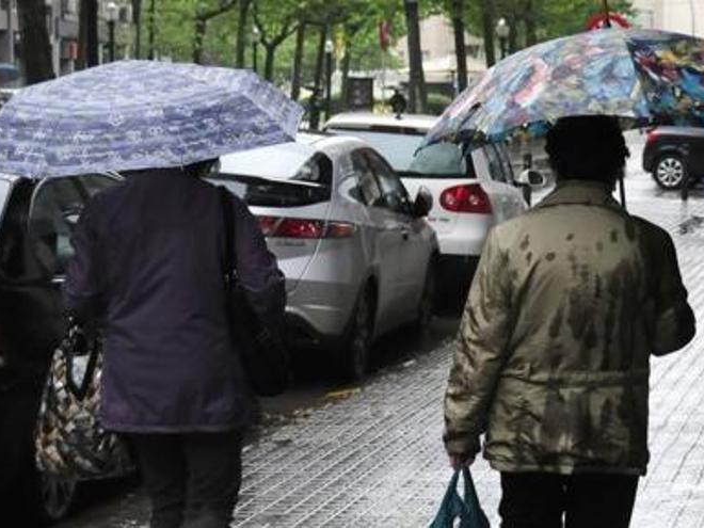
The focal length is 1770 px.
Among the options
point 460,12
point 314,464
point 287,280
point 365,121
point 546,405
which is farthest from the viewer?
point 460,12

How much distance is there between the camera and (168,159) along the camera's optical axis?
5209mm

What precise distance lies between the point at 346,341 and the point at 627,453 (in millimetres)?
6730

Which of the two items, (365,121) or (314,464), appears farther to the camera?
(365,121)

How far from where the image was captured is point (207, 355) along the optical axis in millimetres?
5194

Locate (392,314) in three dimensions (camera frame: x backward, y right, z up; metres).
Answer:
(-12.78, 0.29, -0.36)

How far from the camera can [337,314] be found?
11.2 meters

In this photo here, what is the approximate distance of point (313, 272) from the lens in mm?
10929

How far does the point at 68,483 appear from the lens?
7.57 m

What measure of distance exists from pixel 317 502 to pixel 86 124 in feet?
10.0

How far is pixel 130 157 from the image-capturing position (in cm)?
524

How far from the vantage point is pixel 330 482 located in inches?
333

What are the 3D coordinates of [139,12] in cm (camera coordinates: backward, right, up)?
(-5276, -635, 751)

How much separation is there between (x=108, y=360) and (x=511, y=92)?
145 cm

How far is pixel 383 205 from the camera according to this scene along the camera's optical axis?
40.6 ft

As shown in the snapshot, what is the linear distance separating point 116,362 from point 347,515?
8.75 feet

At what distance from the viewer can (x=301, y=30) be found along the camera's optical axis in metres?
63.2

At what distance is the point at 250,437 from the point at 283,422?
499 mm

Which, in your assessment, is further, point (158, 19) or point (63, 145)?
point (158, 19)

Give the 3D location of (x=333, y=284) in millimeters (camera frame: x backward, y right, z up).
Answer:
(-11031, -116, -126)

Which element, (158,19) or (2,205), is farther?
(158,19)

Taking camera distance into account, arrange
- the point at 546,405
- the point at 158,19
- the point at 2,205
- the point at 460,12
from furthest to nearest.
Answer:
1. the point at 158,19
2. the point at 460,12
3. the point at 2,205
4. the point at 546,405

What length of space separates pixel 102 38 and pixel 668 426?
2829 inches
